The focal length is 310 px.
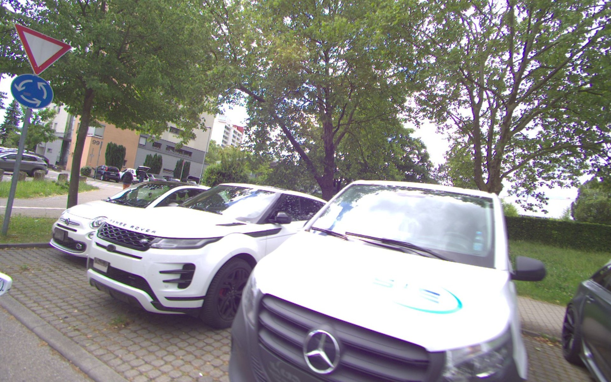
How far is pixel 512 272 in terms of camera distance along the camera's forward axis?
2.28m

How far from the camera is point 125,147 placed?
41740 mm

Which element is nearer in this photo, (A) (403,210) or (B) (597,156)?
(A) (403,210)

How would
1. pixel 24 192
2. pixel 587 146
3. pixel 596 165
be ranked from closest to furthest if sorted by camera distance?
pixel 24 192, pixel 587 146, pixel 596 165

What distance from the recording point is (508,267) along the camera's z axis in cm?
216

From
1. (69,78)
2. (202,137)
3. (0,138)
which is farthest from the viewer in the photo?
(0,138)

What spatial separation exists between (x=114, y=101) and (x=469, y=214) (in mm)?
8686

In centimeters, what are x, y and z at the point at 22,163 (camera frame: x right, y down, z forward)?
(-2051, -253, 2264)

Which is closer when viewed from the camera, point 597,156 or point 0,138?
point 597,156

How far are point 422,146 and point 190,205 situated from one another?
49461 millimetres

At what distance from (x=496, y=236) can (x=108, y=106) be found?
903 centimetres

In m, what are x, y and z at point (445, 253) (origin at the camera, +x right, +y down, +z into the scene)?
(0.99, 0.37, 2.23)

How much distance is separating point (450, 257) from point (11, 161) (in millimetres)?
29712

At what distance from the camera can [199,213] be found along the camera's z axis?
3.86 metres

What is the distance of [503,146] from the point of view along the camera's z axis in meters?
14.5

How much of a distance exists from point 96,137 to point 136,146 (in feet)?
15.4

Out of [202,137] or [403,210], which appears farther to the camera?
[202,137]

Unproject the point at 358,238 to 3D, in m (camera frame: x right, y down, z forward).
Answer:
(0.40, 0.30, 2.46)

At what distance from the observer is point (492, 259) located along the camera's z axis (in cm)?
224

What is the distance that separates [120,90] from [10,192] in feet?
27.0

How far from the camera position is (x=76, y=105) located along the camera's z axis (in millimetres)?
8753

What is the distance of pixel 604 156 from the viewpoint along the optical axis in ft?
51.2

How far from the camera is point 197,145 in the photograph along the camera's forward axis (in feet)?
163
